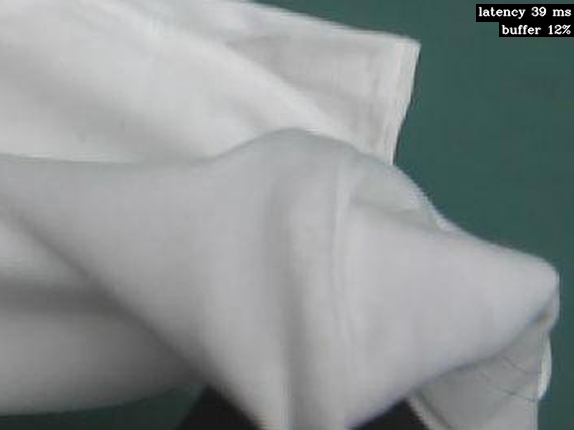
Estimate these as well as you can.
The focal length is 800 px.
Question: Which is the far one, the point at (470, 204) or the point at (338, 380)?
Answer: point at (470, 204)

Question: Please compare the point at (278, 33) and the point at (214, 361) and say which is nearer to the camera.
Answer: point at (214, 361)

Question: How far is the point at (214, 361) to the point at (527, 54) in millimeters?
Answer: 185

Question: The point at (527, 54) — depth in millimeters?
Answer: 255

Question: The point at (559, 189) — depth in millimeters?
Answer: 256

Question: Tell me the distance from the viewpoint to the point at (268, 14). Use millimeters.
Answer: 254

